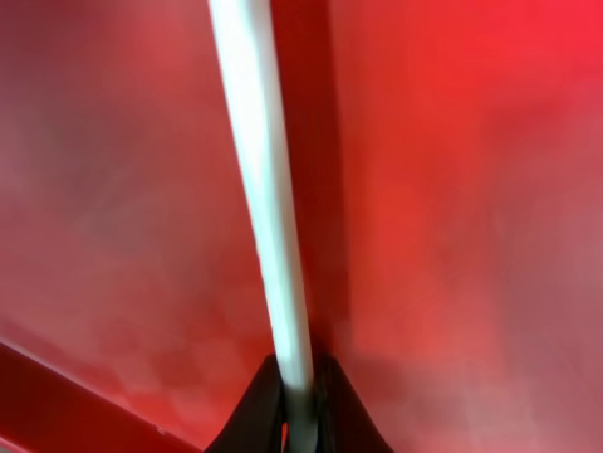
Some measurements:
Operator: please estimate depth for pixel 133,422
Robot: 0.111 m.
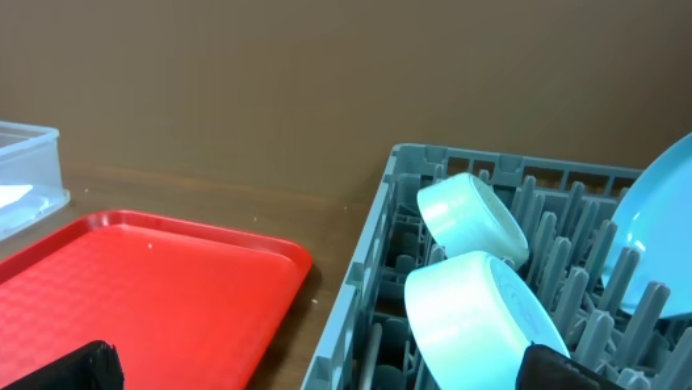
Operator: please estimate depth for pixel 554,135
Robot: 0.559 m.
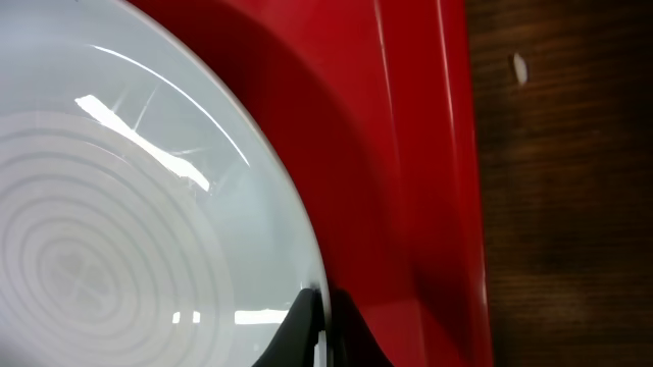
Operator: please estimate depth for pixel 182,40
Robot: 0.086 m.
